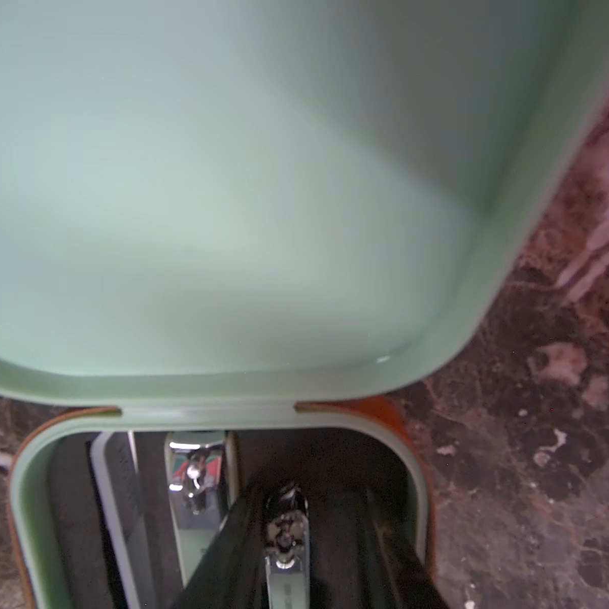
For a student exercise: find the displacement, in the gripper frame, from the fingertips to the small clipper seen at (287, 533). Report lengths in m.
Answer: left: 0.006, down: 0.008, back: 0.002
